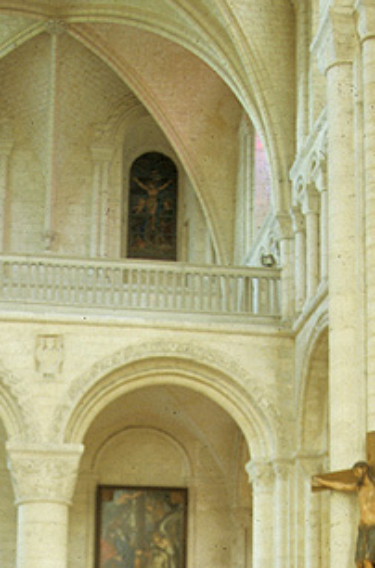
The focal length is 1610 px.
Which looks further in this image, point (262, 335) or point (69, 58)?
point (69, 58)

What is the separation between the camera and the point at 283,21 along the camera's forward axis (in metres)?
21.2

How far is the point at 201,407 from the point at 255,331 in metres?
3.62

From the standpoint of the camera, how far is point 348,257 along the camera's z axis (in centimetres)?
1479

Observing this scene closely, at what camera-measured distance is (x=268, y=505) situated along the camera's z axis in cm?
2064

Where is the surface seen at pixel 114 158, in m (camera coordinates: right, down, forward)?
(-1.22, -2.08, 26.77)

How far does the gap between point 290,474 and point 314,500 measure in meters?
0.51

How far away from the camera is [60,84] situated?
83.1ft

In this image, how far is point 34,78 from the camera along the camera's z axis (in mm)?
26118

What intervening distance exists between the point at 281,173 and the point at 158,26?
345cm

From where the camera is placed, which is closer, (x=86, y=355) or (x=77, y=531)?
(x=86, y=355)

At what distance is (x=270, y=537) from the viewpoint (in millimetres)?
20536

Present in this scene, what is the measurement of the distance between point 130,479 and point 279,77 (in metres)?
7.10

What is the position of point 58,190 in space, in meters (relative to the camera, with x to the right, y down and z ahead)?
(-2.12, -1.54, 26.43)

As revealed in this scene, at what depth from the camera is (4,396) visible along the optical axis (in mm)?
20185

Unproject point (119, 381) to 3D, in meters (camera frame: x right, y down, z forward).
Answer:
(-0.86, 1.22, 20.48)

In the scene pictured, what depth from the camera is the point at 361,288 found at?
14.6 metres

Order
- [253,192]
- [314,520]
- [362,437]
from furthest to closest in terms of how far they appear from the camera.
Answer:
[253,192]
[314,520]
[362,437]

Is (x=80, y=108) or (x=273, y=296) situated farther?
(x=80, y=108)

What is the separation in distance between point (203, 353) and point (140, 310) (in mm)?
967

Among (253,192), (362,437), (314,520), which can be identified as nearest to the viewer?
(362,437)

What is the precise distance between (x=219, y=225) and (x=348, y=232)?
10.6 meters

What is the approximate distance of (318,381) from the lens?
20.0 metres
